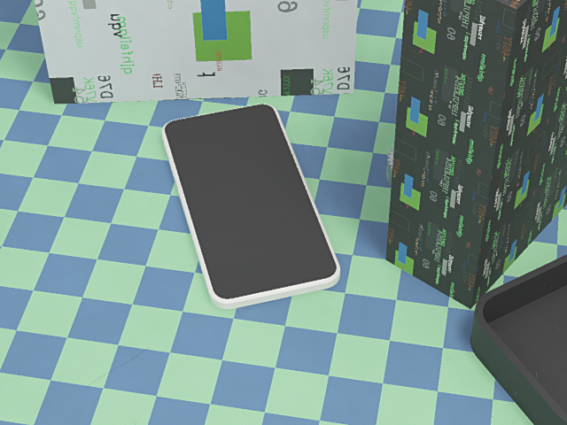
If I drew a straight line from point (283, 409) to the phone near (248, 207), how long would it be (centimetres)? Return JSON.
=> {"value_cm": 14.3}
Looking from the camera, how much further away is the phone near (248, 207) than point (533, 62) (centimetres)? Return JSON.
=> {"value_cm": 15.2}
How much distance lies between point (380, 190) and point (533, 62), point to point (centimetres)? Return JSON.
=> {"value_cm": 19.2}
